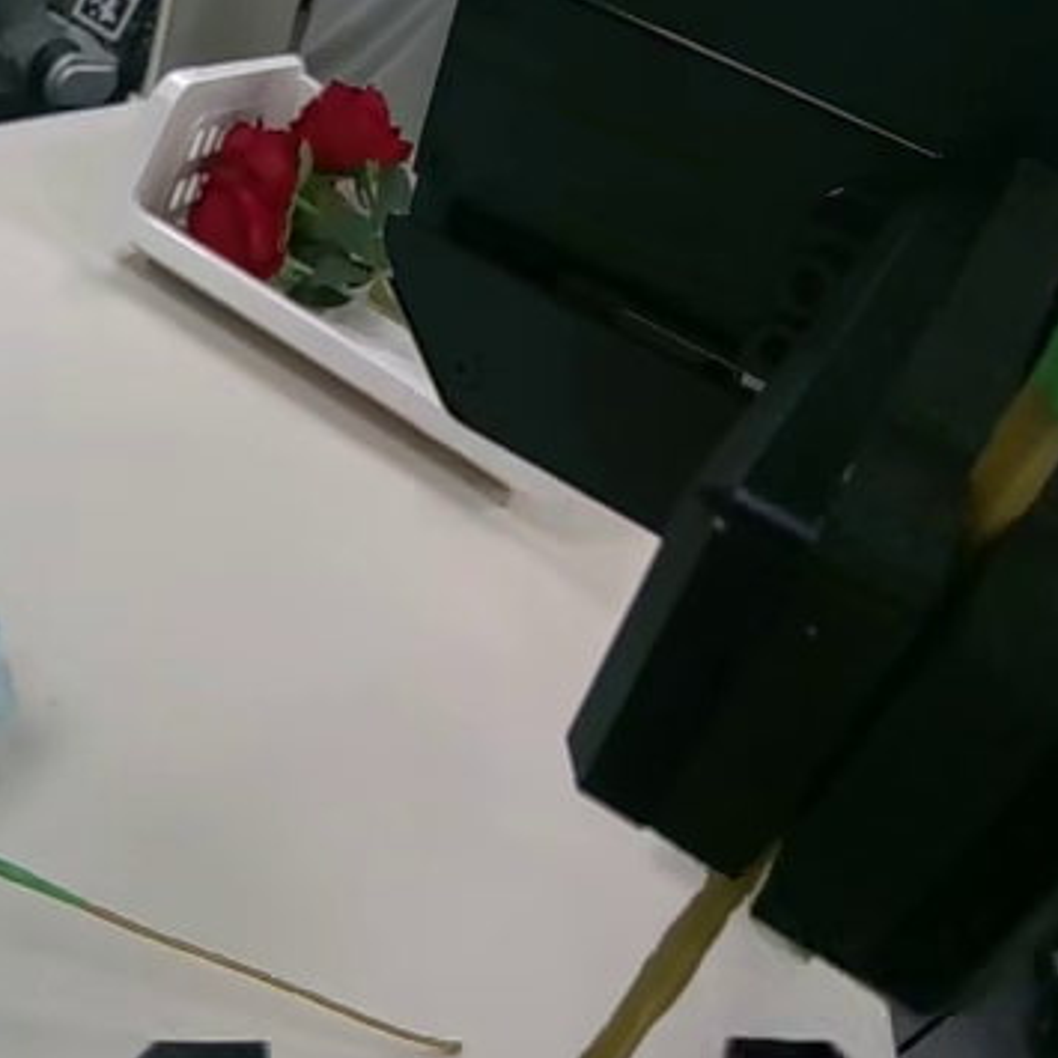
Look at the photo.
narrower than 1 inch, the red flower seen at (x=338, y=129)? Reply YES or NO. NO.
